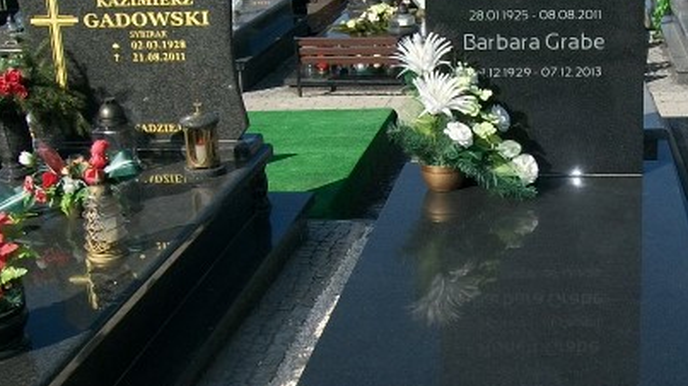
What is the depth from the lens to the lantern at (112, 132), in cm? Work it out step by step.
Edge pixels: (108, 97), (116, 154)
Physical size across the line of sight ≈ 20.3 cm
Size in pixels = √((116 - 108)² + (154 - 97)²) = 58 px
Focal length ≈ 1140 px
Distance from the camera = focal length × physical size / size in pixels = 1140 × 20.3 / 58 = 399.0 cm
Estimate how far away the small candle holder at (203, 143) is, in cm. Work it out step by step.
Edge pixels: (197, 102), (203, 175)
Physical size across the line of sight ≈ 25.1 cm
Size in pixels = √((203 - 197)² + (175 - 102)²) = 73 px
Distance from the camera = focal length × physical size / size in pixels = 1140 × 25.1 / 73 = 392.0 cm
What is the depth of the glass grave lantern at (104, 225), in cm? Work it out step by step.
Edge pixels: (102, 184), (106, 265)
Physical size across the line of sight ≈ 24.4 cm
Size in pixels = √((106 - 102)² + (265 - 184)²) = 81 px
Distance from the camera = focal length × physical size / size in pixels = 1140 × 24.4 / 81 = 343.4 cm
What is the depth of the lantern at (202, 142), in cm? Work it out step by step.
Edge pixels: (195, 101), (200, 173)
Physical size across the line of sight ≈ 24.5 cm
Size in pixels = √((200 - 195)² + (173 - 101)²) = 72 px
Distance from the camera = focal length × physical size / size in pixels = 1140 × 24.5 / 72 = 387.9 cm
